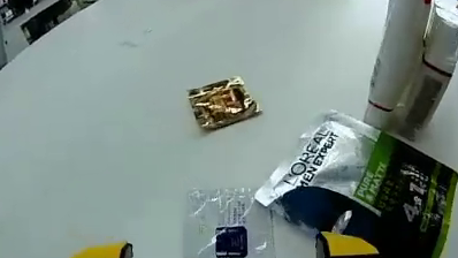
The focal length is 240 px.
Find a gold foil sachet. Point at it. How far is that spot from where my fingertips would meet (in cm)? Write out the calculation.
Where the fingertips would meet: pixel (217, 221), depth ≈ 12.4 cm
Gold foil sachet: pixel (222, 101), depth ≈ 24.9 cm
Forward = object depth − fingertip depth = 24.9 − 12.4 = 12.5 cm
Right of the fingertips ≈ 0.3 cm
Down from the fingertips ≈ -7.7 cm
Straight-line distance = √(forward² + right² + down²) = √(12.5² + 0.3² + (-7.7)²) = 14.7 cm
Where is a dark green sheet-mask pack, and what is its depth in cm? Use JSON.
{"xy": [366, 189], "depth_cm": 15.8}
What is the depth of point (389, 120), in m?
0.177
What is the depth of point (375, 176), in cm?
16.3
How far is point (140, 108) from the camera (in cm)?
26.6
